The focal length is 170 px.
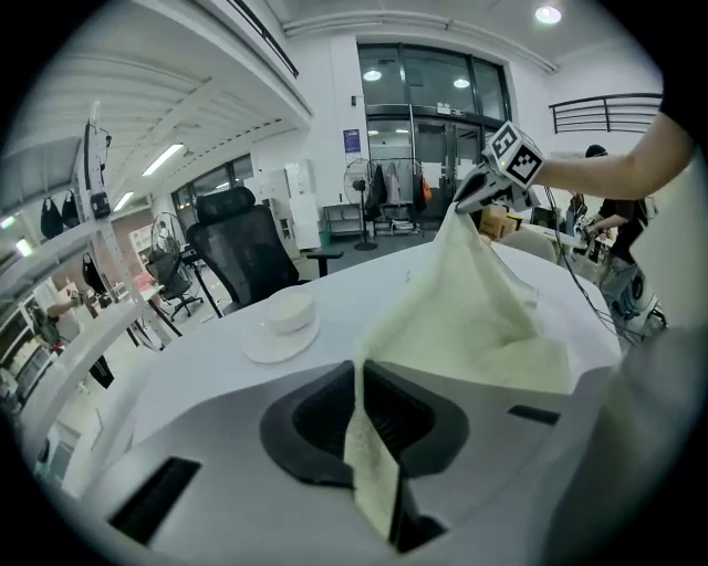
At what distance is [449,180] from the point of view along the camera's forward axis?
2899 mm

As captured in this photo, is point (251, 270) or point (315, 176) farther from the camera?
point (315, 176)

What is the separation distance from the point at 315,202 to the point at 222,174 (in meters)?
2.757

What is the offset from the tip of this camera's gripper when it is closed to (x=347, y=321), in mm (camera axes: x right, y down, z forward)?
(-20, 19, 192)

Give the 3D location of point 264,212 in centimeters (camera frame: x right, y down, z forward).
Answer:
(-55.7, -43.2, 91.9)

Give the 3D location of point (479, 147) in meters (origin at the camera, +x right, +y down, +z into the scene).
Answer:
(2.685, -2.902, 2.480)

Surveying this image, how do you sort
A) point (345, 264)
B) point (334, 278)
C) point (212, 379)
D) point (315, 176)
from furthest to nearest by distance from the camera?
point (315, 176)
point (345, 264)
point (334, 278)
point (212, 379)

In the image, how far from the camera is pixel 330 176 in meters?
2.824

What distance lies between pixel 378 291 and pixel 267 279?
0.791 meters

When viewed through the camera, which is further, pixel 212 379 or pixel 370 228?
pixel 370 228

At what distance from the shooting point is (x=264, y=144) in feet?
8.195

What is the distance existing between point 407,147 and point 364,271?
139.81 inches

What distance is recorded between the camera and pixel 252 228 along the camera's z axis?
2.808ft

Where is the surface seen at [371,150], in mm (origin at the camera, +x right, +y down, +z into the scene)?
(317, -2532, 2712)

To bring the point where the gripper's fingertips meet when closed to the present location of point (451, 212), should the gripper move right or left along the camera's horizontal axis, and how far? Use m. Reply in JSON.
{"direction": "right", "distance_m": 0.188}

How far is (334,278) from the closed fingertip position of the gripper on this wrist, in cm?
35.1

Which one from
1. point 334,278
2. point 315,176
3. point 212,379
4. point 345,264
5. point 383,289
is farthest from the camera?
point 315,176

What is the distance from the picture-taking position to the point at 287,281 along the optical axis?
3.366 ft

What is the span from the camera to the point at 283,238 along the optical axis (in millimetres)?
3068

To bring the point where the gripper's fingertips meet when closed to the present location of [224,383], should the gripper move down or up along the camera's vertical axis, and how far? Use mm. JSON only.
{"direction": "down", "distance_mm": 105}

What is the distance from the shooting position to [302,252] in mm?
3256

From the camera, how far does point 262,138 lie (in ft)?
8.002

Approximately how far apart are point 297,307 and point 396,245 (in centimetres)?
272.6

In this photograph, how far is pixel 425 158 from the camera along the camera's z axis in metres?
2.735

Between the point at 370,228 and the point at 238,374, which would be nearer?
the point at 238,374

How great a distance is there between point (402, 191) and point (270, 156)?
2737mm

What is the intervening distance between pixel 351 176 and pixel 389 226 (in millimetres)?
1238
